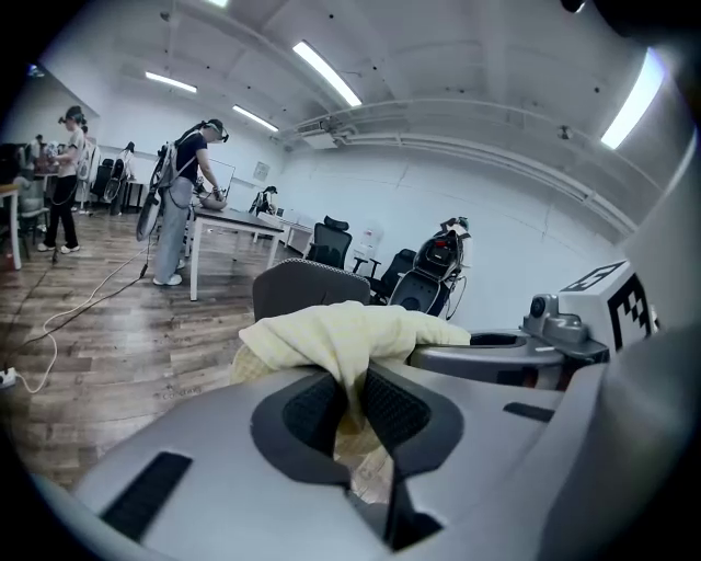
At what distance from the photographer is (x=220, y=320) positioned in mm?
1052

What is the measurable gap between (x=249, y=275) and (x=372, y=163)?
3.041 metres

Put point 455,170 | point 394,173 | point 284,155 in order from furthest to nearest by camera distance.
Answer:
point 284,155 → point 394,173 → point 455,170

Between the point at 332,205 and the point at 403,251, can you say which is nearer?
the point at 403,251

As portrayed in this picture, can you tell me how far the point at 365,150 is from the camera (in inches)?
118.57

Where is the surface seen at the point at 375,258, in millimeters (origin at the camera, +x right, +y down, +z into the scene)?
(417, -383, 2831)

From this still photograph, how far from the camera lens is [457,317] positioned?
2102 mm

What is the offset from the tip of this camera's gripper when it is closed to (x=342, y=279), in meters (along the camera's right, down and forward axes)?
(-0.035, -0.054, 0.389)

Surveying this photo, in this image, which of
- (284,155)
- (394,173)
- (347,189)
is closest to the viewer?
(394,173)

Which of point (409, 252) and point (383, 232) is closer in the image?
point (409, 252)

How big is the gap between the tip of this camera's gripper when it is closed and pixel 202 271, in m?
2.216

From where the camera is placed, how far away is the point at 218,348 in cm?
82.8

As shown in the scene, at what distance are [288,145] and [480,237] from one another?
582.8 centimetres

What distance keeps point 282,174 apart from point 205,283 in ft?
16.018

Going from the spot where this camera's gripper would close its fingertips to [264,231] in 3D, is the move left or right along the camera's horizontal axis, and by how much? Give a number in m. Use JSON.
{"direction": "left", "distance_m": 0.800}

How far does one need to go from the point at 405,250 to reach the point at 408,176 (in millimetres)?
1354

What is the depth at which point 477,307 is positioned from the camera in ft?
6.438

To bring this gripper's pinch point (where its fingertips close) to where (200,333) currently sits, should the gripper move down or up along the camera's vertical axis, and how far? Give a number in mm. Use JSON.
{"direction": "down", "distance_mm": 306}

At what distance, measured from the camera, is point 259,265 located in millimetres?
2387

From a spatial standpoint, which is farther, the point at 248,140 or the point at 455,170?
the point at 248,140

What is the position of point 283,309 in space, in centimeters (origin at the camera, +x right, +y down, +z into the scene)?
(-22.1, 9.6, 50.8)

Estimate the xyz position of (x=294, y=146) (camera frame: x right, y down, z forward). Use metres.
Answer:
(-1.842, -4.329, 4.313)

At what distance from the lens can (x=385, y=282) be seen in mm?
2545

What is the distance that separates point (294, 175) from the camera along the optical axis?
4288mm

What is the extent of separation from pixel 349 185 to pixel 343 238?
1817mm

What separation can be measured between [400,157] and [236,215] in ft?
9.563

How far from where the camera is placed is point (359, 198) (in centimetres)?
303.8
